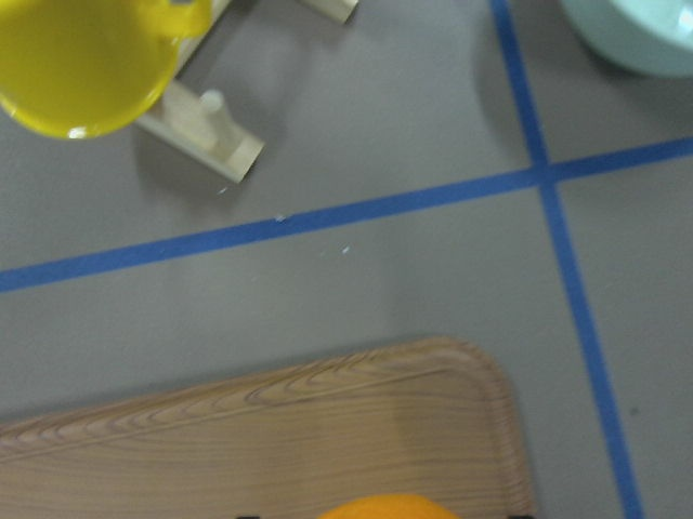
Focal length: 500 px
does the point at (x=379, y=135) exceed 0.1 m in distance from the camera
(yes/no)
Answer:
Yes
Which object has the greater depth, the point at (x=580, y=39) or the point at (x=160, y=400)?
Answer:
point at (x=580, y=39)
How much is the distance from the point at (x=298, y=129) to the point at (x=683, y=375), in meters? No need to be exact.
Answer:
0.22
